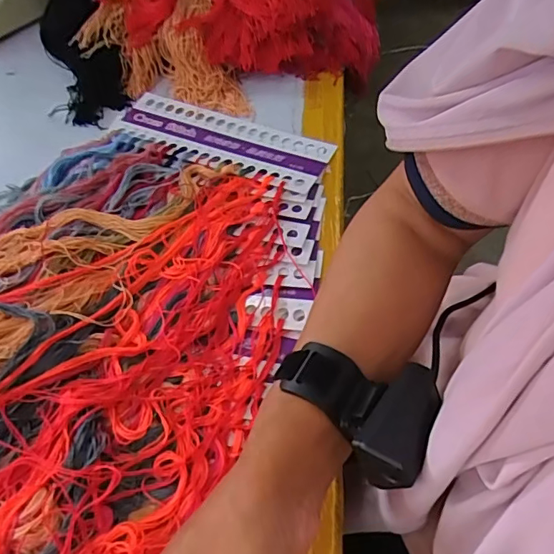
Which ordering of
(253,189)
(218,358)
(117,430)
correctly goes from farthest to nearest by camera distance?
1. (253,189)
2. (218,358)
3. (117,430)

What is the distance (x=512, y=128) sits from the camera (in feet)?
0.70

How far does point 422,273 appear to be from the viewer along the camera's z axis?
1.093 feet

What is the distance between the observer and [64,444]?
0.33 meters

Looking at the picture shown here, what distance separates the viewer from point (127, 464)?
330mm

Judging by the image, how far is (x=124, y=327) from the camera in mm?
394

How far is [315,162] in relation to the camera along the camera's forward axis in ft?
1.66

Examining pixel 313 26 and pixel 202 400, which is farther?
pixel 313 26

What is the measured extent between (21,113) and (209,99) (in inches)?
9.10

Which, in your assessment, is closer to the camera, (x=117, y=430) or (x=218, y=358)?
(x=117, y=430)

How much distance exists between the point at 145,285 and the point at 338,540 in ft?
0.80

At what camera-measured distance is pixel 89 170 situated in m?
0.50

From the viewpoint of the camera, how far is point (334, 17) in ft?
1.95

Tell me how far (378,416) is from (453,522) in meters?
0.07

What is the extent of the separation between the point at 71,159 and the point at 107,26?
0.631 ft

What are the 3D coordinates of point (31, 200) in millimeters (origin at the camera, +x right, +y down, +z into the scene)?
(-234, -73, 469)

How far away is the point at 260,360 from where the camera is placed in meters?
0.38

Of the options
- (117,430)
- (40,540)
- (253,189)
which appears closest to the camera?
(40,540)

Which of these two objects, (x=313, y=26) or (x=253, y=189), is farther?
(x=313, y=26)

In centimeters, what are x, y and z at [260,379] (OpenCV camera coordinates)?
(-1.3, 7.7, 36.8)

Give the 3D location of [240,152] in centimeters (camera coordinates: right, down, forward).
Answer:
(-3.9, -13.1, 52.0)

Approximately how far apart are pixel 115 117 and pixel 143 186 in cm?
14.4

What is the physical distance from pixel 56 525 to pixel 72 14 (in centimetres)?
57.5
